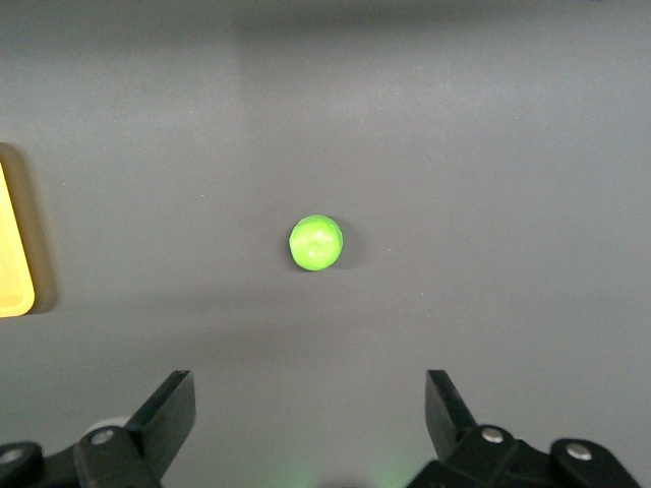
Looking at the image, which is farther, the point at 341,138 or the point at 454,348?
the point at 454,348

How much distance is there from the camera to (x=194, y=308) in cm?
61.8

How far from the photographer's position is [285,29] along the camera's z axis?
0.536 m

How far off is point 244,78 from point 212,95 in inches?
2.03

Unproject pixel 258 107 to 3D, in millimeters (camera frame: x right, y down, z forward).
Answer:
(-98, -196, 557)

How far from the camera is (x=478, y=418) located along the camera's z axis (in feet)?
2.134

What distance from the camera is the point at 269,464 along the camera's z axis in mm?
673

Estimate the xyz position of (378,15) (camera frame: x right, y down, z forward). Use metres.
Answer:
(0.069, -0.313, 0.531)

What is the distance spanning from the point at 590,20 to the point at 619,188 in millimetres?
237

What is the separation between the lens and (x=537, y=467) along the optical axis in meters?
0.099

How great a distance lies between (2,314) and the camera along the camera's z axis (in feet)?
1.989

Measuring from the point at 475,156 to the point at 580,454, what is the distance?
529 millimetres

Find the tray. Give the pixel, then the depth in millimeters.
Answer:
(11, 273), 606 millimeters

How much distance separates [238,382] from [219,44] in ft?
1.687

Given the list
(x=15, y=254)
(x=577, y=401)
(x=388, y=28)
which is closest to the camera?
(x=388, y=28)

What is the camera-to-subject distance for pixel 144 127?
0.564 m

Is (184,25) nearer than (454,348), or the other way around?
(184,25)

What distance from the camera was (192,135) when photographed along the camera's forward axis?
1.855 feet
